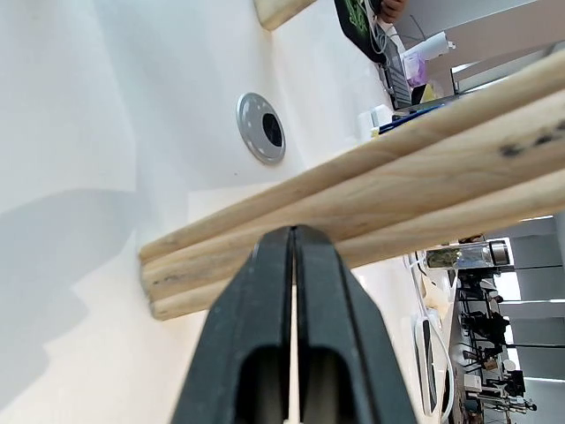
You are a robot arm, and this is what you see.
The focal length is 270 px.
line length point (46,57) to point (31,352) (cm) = 11.5
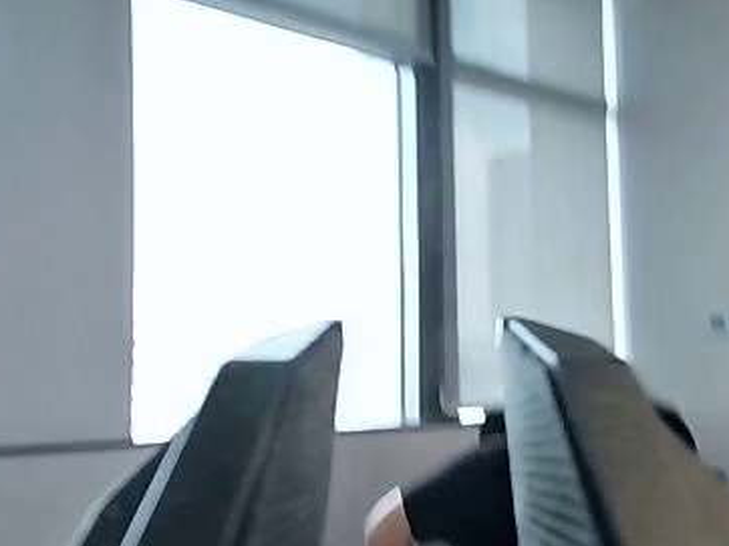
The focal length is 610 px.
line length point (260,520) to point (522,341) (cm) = 4.0
